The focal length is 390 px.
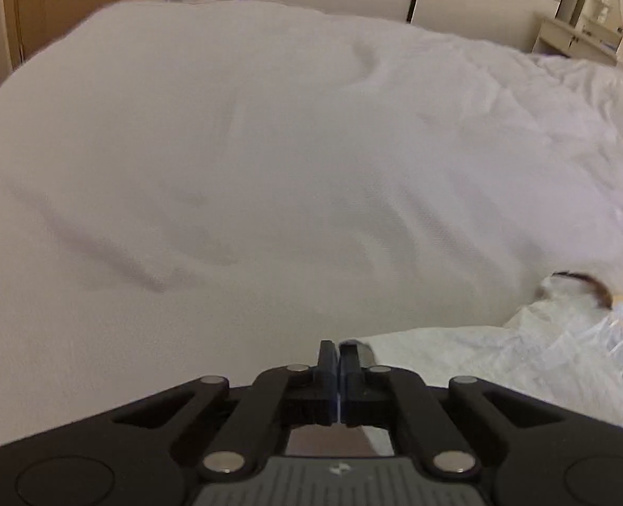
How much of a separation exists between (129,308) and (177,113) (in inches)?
8.62

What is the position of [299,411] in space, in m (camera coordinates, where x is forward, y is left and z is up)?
(0.093, 0.003, -0.040)

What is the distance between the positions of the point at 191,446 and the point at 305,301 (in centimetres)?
15.9

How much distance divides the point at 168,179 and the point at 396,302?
0.614ft

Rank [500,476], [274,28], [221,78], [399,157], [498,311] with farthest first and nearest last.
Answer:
[274,28] → [221,78] → [399,157] → [498,311] → [500,476]

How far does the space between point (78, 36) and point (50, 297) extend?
0.577 m

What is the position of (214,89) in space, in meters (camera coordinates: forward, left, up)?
(0.392, 0.108, 0.179)

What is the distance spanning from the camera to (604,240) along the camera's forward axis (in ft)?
1.139

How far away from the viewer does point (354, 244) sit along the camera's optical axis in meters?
0.264

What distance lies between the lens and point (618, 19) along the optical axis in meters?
1.237

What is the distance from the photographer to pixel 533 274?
0.285 meters

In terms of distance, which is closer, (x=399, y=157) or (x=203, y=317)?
(x=203, y=317)

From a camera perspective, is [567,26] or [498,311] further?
[567,26]

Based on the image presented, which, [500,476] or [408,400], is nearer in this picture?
[500,476]

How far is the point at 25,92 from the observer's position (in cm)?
37.0

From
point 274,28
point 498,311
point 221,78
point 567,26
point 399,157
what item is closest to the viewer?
point 498,311

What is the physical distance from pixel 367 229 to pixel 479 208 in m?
0.123

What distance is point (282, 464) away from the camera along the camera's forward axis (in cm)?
6.1

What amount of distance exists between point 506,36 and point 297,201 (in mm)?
2007

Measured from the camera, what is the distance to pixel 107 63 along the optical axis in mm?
428

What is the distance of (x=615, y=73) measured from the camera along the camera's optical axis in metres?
0.823

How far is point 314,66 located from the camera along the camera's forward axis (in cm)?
48.7

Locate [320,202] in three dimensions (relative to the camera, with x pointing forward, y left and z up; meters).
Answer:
(0.287, -0.007, 0.037)
